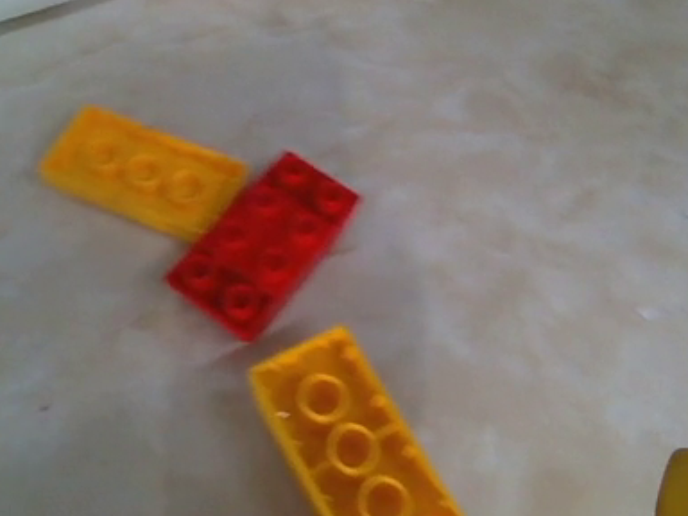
- Suppose an object were set at the exact midpoint of the flat yellow-orange lego near [140, 171] and the red lego near [262, 242]. Would it show up left of the flat yellow-orange lego near [140, 171] in the image?
- No
- Treated as a south-up map, would the flat yellow-orange lego near [140, 171] lie to the south of the loose yellow lego near [355, 454]?
- Yes
- Seen through the back of a slide of this image, which side holds the flat yellow-orange lego near [140, 171], left or right?
- Right
